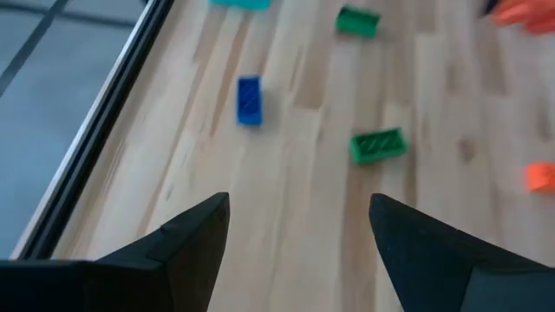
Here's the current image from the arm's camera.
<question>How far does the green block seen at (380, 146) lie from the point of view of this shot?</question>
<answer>about 13.7 in</answer>
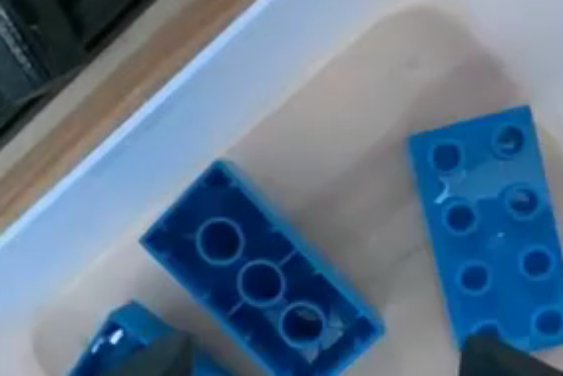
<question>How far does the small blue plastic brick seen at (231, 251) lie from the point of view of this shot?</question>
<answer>about 6.8 in</answer>
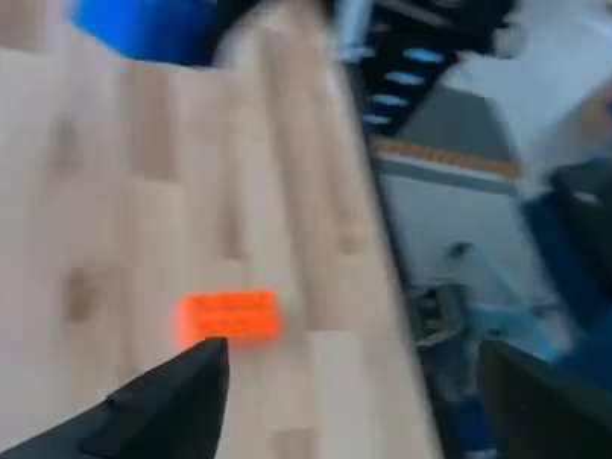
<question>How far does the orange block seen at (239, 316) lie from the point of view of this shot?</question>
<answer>about 13.0 in</answer>
